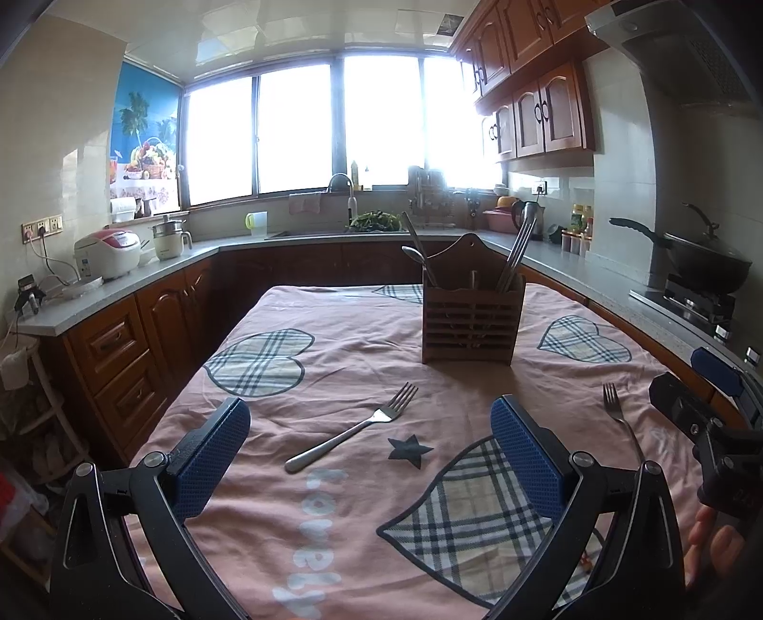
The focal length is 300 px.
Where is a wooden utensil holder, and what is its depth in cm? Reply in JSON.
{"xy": [471, 321], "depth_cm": 39.2}
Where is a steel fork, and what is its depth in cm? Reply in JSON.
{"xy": [355, 429], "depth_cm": 29.5}
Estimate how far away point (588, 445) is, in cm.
23.0
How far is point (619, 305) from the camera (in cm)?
48.3
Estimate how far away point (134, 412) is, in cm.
78.1
